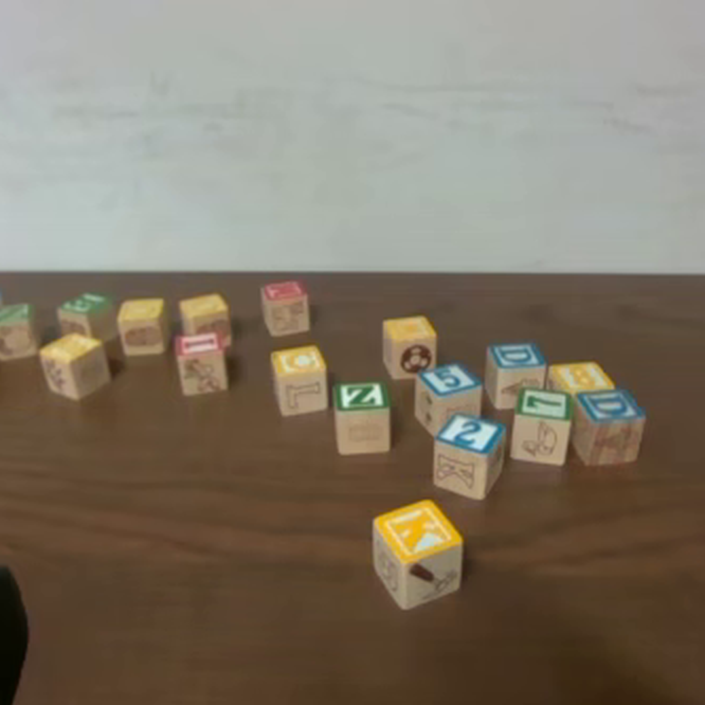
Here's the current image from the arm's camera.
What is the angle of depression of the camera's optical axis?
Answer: 29°.
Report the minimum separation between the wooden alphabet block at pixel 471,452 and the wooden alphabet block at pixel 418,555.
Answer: 5 cm.
